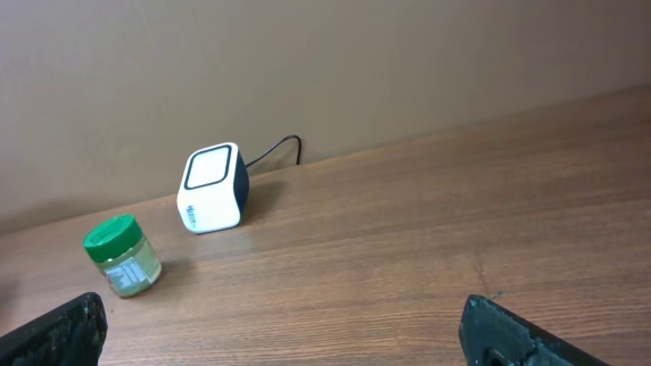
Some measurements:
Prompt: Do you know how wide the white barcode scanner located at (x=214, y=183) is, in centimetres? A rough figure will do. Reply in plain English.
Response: The white barcode scanner located at (x=214, y=183) measures 11 centimetres across.

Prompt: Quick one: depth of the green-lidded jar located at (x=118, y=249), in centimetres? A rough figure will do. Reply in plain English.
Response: Along the camera's viewing axis, the green-lidded jar located at (x=118, y=249) is 43 centimetres out.

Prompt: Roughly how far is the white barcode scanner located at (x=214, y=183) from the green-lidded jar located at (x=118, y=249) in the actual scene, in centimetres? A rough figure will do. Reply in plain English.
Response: The estimated distance from the green-lidded jar located at (x=118, y=249) to the white barcode scanner located at (x=214, y=183) is 15 centimetres.

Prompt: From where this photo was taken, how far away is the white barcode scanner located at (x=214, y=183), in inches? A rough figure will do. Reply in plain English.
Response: The depth of the white barcode scanner located at (x=214, y=183) is 21 inches.

